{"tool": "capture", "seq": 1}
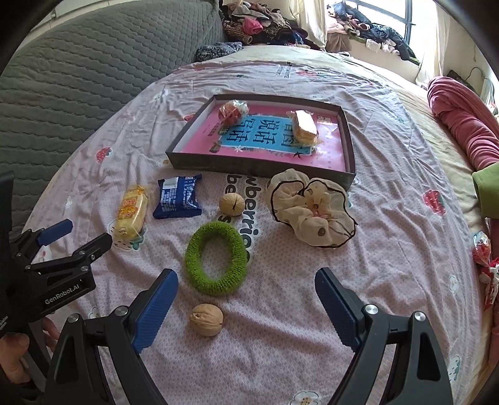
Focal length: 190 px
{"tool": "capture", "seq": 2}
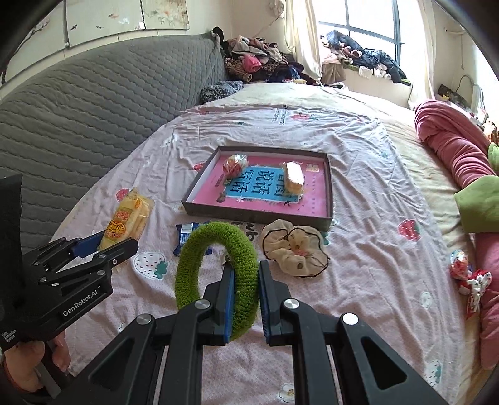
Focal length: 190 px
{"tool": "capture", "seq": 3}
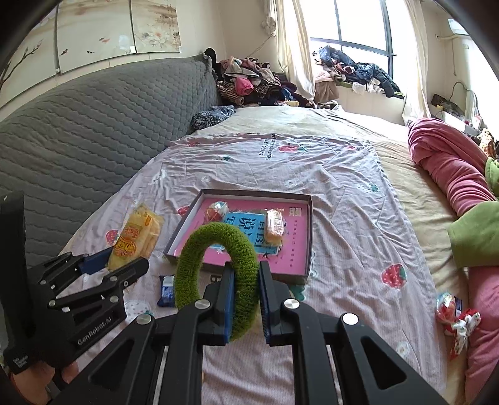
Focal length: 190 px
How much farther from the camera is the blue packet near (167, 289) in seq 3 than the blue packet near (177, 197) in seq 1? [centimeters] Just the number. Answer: 8.0
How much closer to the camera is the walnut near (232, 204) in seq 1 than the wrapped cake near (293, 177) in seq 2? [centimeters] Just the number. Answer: 16.9
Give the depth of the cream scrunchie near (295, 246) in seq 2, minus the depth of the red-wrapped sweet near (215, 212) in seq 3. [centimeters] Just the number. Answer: -14.7
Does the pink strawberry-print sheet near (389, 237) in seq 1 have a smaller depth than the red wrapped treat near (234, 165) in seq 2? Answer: yes
